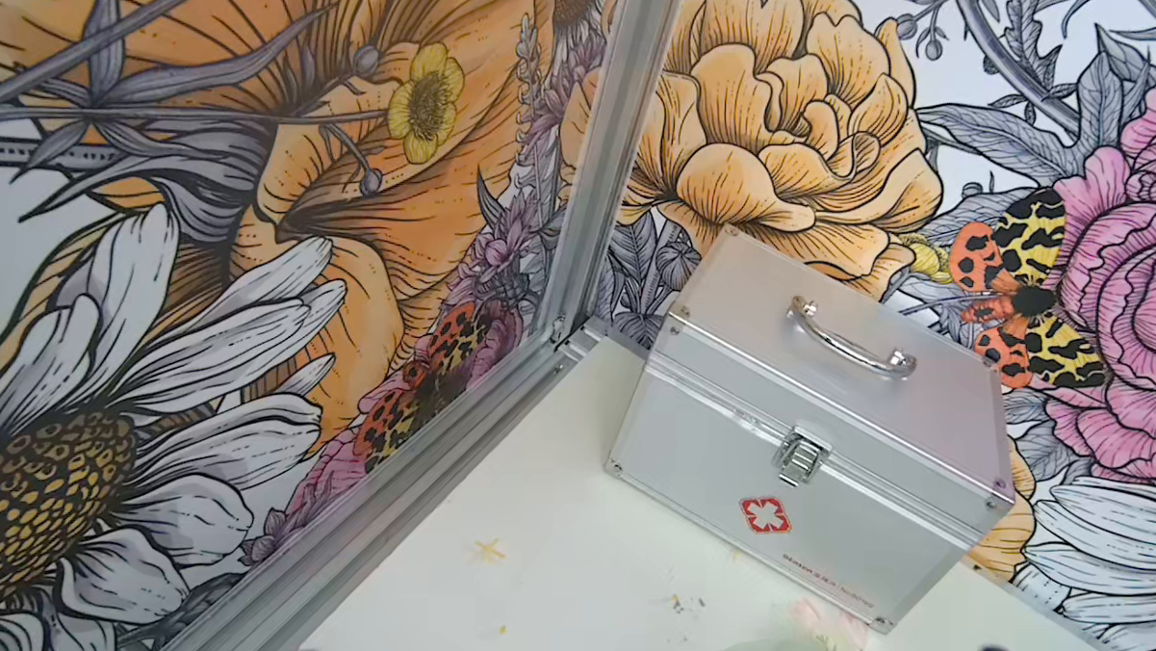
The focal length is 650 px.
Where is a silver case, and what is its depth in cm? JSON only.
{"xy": [749, 384], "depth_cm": 44.1}
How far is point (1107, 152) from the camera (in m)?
0.441
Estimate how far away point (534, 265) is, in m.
0.606
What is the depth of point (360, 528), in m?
0.459
